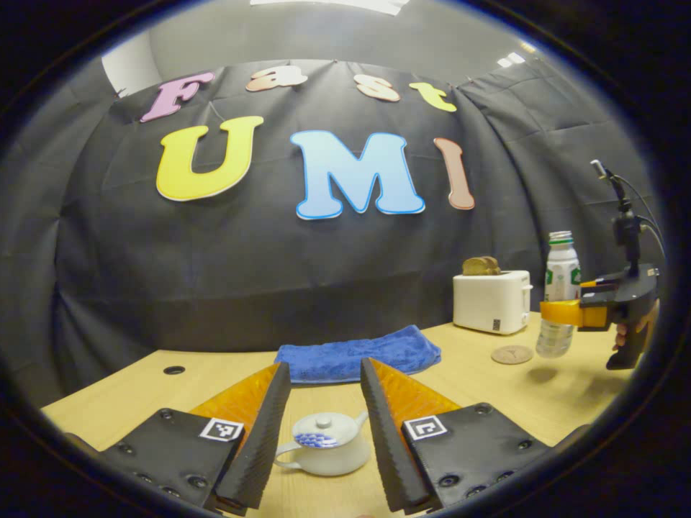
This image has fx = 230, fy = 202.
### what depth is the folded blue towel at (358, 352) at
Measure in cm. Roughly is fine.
47 cm.

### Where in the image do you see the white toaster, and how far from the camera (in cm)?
(491, 302), 49 cm

